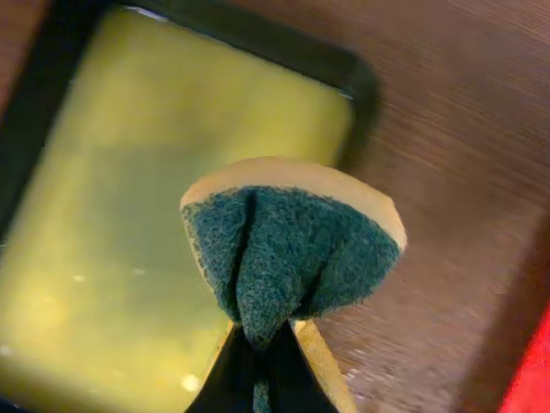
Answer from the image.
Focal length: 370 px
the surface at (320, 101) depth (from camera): 9.3 inches
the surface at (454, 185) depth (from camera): 9.5 inches
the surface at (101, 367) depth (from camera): 9.0 inches
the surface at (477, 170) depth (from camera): 9.5 inches
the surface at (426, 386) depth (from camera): 9.3 inches
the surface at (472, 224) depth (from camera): 9.5 inches
